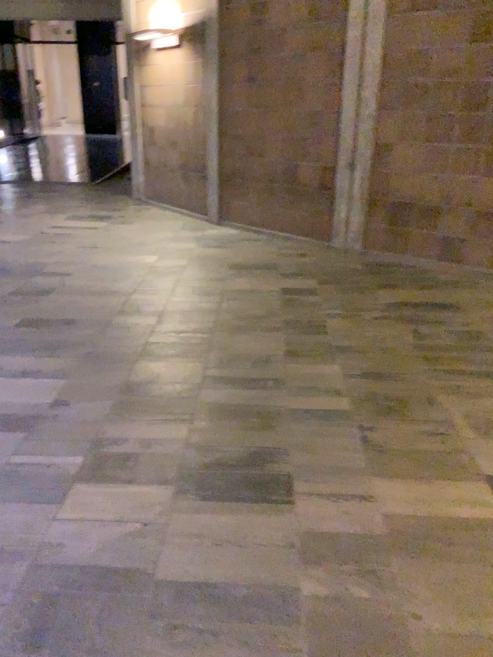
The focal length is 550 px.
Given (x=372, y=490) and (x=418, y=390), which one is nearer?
(x=372, y=490)

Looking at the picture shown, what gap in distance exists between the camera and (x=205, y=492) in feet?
6.74

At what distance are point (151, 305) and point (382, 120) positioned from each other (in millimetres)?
2735

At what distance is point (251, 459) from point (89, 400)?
35.8 inches

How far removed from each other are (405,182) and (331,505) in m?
3.68

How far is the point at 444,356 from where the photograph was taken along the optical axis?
3.20 metres

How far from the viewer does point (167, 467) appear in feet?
7.19

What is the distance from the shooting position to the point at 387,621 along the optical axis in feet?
5.06

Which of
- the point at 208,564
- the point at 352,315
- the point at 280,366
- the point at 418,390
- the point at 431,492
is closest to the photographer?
the point at 208,564

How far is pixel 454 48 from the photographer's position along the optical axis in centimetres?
439

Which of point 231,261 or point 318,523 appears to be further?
point 231,261

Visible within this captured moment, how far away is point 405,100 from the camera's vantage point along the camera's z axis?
15.5 feet

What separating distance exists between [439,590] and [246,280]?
3133mm

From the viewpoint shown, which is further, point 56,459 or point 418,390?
point 418,390

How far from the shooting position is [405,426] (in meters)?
2.51

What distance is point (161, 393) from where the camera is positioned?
276 centimetres

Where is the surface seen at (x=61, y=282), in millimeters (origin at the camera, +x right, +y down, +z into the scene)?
(-1478, -314, 4391)

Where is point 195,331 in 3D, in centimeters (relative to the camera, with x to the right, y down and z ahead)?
(-32, 6, 351)

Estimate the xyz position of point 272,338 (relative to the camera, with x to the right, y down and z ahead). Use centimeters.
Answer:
(17, 11, 342)

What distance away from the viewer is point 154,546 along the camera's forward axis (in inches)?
70.7

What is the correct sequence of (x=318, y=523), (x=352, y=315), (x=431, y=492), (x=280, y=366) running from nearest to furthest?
(x=318, y=523) < (x=431, y=492) < (x=280, y=366) < (x=352, y=315)

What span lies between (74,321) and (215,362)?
115 centimetres

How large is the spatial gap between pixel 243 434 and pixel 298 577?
0.82 m
